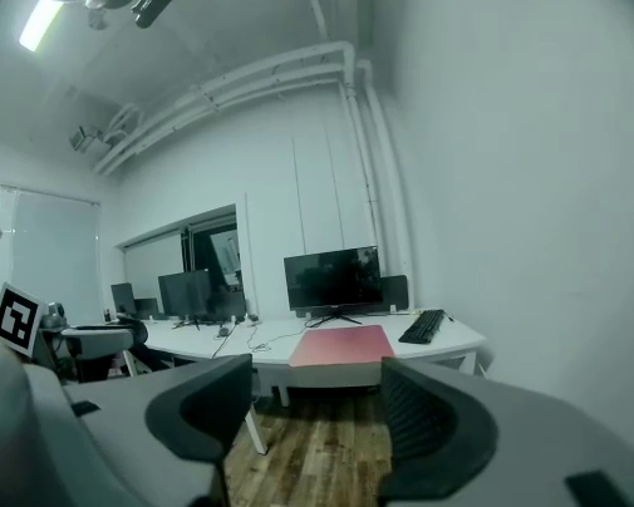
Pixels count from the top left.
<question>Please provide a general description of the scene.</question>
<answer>The image shows an office-like room with pale walls, white desks along the wall, and several dark screens on them. A pinkish-red mat and a black keyboard lie on the nearest desk, while white pipes run along the upper wall. The floor has a wood-plank appearance, and two dark gripper fingers are visible in the foreground.</answer>
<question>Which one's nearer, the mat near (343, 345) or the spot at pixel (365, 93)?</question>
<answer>the mat near (343, 345)</answer>
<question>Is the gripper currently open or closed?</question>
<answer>The gripper is open, with a wide gap between its two fingers.</answer>
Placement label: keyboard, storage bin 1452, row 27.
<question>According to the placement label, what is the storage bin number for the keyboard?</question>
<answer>Storage bin 1452.</answer>
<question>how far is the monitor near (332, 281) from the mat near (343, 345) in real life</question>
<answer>0.46 metres</answer>
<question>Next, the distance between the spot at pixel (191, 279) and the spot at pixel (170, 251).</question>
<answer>0.95 metres</answer>
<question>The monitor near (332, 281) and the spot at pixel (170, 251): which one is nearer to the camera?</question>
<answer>the monitor near (332, 281)</answer>
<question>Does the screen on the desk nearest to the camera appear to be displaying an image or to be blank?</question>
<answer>It appears blank and dark.</answer>
